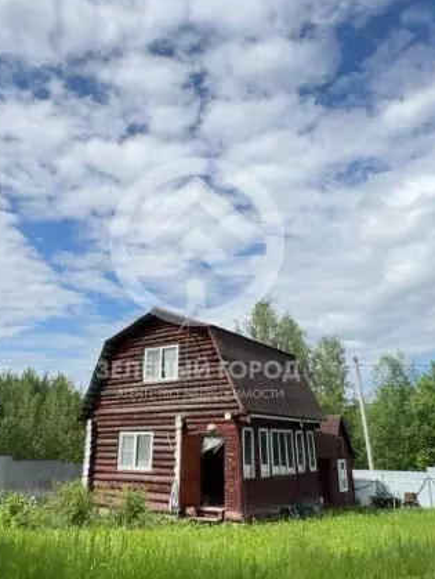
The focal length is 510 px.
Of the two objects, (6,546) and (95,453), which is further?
(95,453)

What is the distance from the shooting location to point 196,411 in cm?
1867

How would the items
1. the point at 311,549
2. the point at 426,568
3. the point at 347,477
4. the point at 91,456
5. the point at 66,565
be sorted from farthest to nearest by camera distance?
the point at 347,477 → the point at 91,456 → the point at 311,549 → the point at 426,568 → the point at 66,565

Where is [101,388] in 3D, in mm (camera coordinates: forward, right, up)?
(21706, -4938, -4234)

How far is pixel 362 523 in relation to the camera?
632 inches

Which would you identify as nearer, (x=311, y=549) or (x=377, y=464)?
(x=311, y=549)

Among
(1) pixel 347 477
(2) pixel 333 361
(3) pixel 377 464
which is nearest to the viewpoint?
(1) pixel 347 477

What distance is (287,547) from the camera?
9.11m

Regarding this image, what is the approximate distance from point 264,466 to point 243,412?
3.10 metres

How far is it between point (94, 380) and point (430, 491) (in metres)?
19.2

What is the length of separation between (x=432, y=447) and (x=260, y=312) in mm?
17004

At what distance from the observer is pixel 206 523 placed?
1690 cm

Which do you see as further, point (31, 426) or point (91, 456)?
point (31, 426)

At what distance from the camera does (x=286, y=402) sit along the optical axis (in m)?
21.3

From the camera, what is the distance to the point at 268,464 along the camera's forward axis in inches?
770

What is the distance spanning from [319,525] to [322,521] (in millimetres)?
1892

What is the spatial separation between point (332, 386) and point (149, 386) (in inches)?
1332

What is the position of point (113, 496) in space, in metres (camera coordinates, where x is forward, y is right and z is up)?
(19.51, -3.94, -7.83)

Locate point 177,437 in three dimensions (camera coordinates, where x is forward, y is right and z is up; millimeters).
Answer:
(18643, -1471, -5345)

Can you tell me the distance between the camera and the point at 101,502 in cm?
1946

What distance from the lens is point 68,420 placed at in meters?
40.6

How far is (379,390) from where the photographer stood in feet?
146

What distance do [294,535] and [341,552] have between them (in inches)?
146
